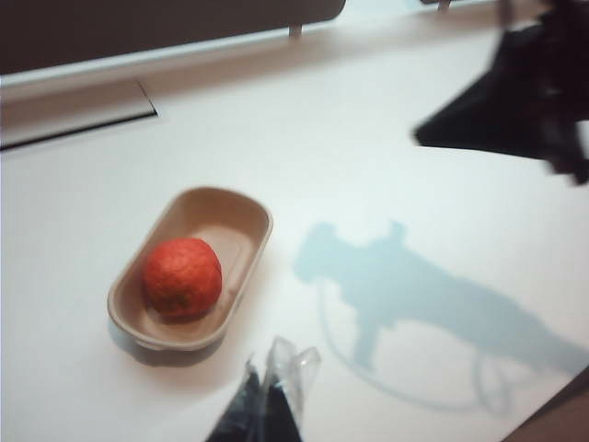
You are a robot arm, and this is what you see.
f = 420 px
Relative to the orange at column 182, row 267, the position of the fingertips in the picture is lower.
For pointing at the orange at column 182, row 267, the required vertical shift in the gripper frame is down.
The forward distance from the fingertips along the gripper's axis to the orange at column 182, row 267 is 0.243 m.
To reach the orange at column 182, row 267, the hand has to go left.
